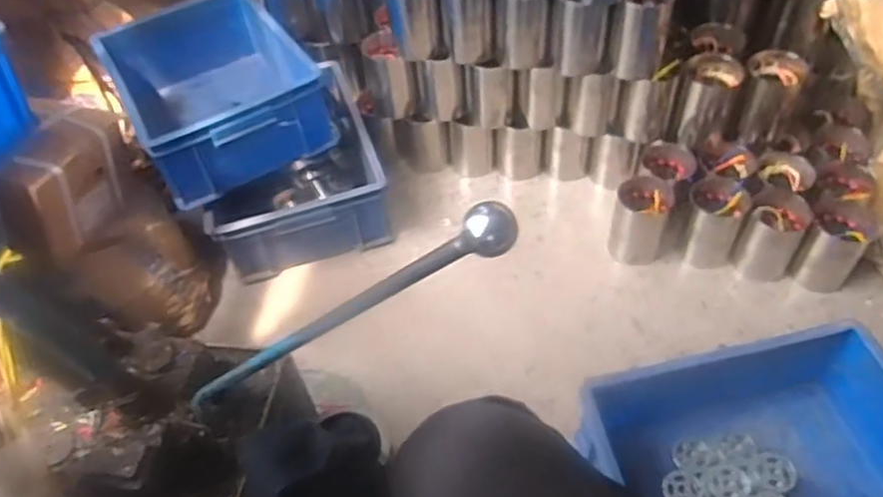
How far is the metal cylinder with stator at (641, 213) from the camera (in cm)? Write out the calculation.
Edges: (653, 175), (625, 264)
Actual span ≈ 15.5 cm
Span in the image = √((653 - 625)² + (264 - 175)²) = 93 px
Focal length ≈ 670 px
Distance from the camera = focal length × actual span / span in the image = 670 × 15.5 / 93 = 111.7 cm
